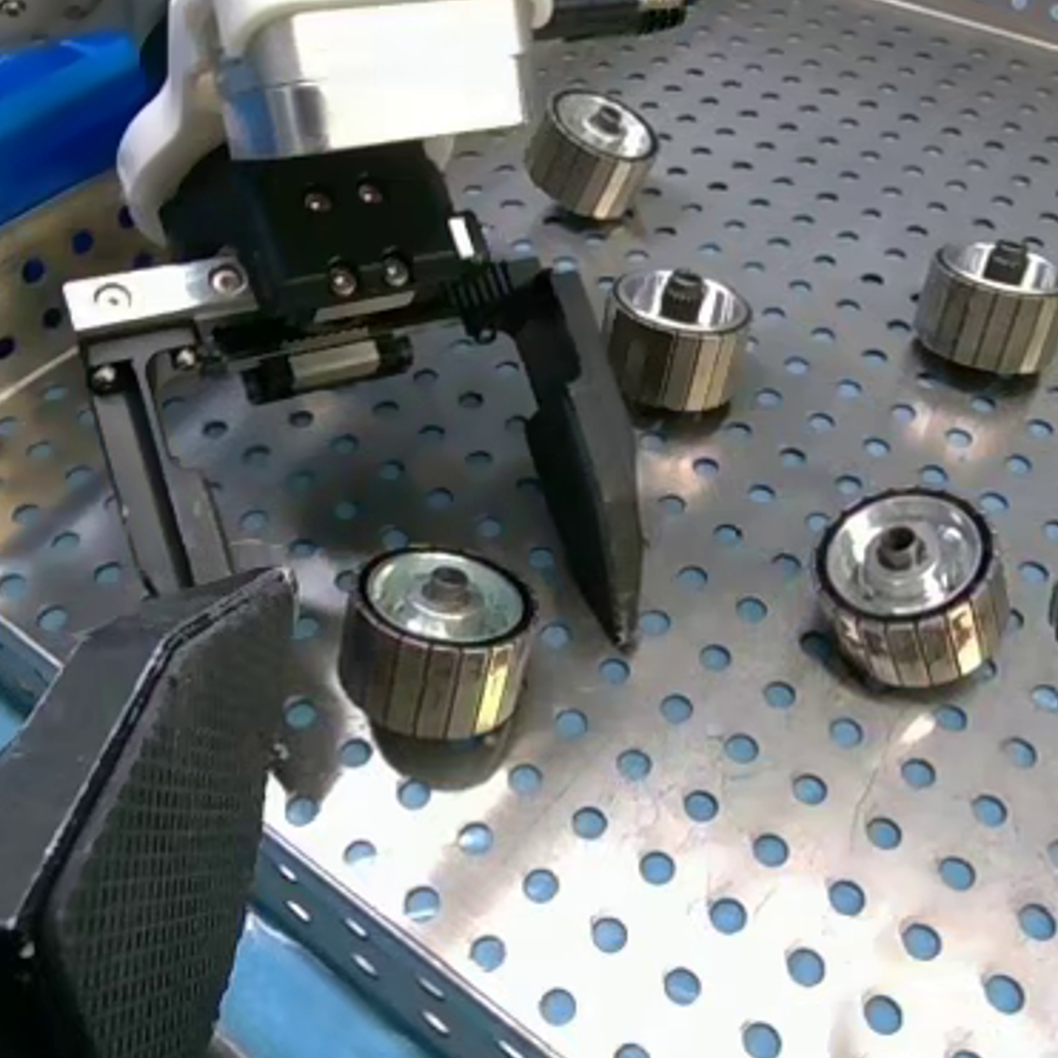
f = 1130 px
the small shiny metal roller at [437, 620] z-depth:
22.2 centimeters.
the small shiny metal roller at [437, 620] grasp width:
3.6 centimeters.
